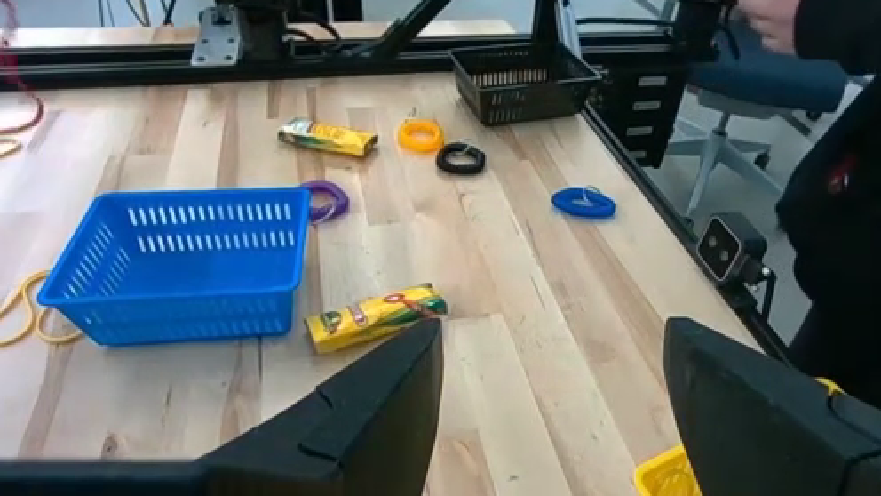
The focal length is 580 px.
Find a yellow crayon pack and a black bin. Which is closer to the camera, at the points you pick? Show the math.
Yellow crayon pack: pixel (345, 328), depth: about 39.3 cm
Black bin: pixel (498, 88), depth: about 63.6 cm
Compare the depths: 39.3 < 63.6
Closer: yellow crayon pack
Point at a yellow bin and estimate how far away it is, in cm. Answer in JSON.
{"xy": [668, 473], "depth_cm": 30.0}
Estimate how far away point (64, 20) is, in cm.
277.3
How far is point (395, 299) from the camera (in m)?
0.415
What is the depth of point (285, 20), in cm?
69.2
